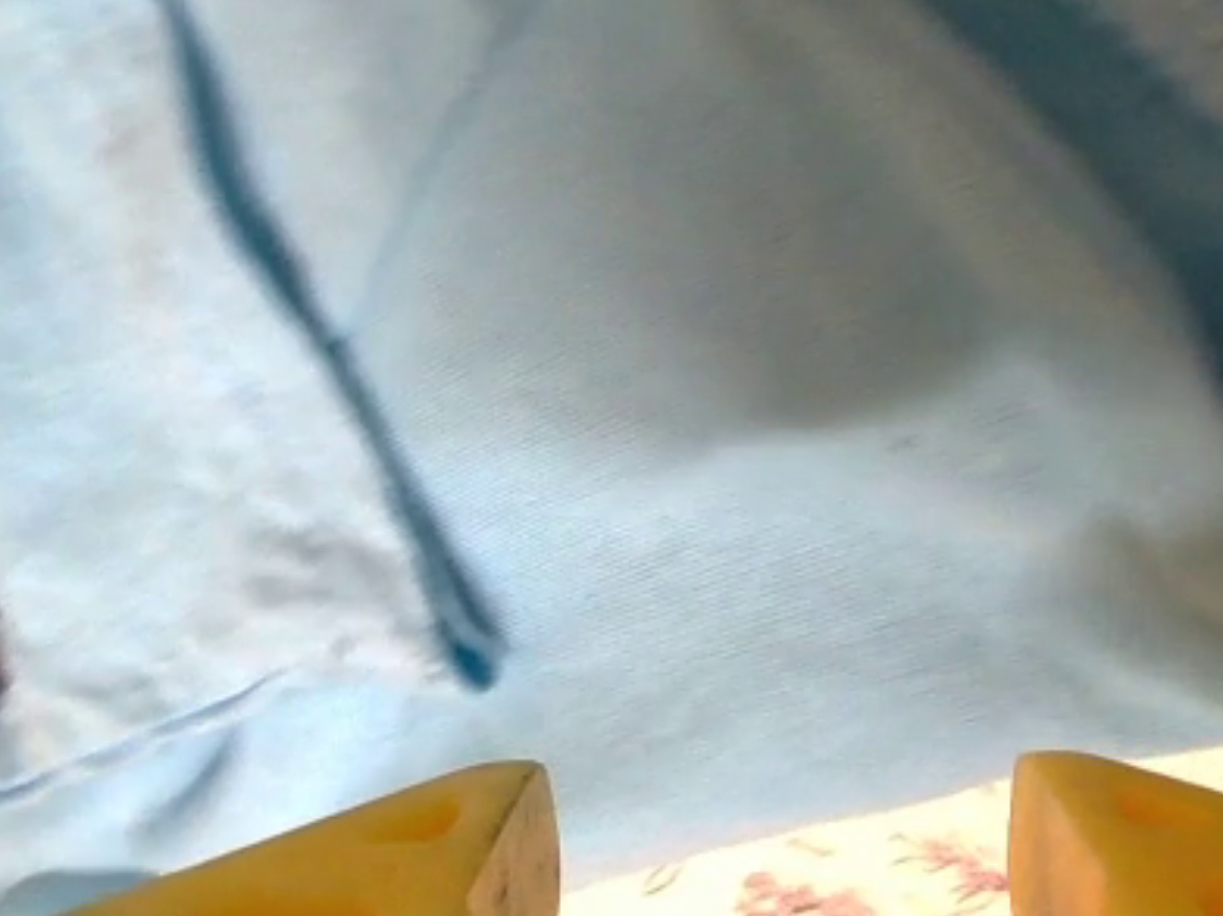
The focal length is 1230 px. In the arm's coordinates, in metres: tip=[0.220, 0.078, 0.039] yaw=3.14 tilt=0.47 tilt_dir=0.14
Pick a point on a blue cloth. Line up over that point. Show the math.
Blue cloth: pixel (771, 329)
Spot straight below the gripper: (918, 584)
Offset right in the image ≈ -0.016 m
Offset up in the image ≈ 0.024 m
Image right, in the arm's axes = (cos(yaw), sin(yaw)) = (cos(3.14), sin(3.14)) = (-1.000, 0.002)
Image up, in the arm's axes = (-sin(yaw), cos(yaw)) = (-0.002, -1.000)
Move = offset right × image right + offset up × image up = -0.016 × (-1.000, 0.002) + 0.024 × (-0.002, -1.000) = (0.016, -0.024) m
Goal = tip + move = (0.220, 0.078) + (0.016, -0.024) = (0.236, 0.054) m
Distance to move = √(0.016² + (-0.024)²) = 0.029 m
Already lined up (within 0.02 m)? 0.029 ≥ 0.02, so no
